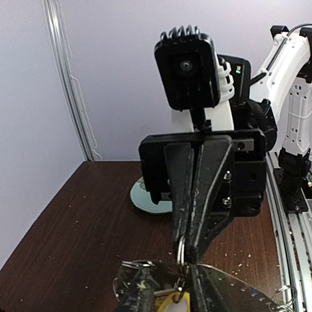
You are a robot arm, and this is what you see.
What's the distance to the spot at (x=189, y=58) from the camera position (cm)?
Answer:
11.8 cm
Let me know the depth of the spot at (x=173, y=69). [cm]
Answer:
12.5 cm
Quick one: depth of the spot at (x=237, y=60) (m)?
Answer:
0.198 m
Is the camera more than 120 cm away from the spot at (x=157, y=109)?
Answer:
no
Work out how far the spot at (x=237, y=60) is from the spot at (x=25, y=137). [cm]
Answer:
64.3 cm
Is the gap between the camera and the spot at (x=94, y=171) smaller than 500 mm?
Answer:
no
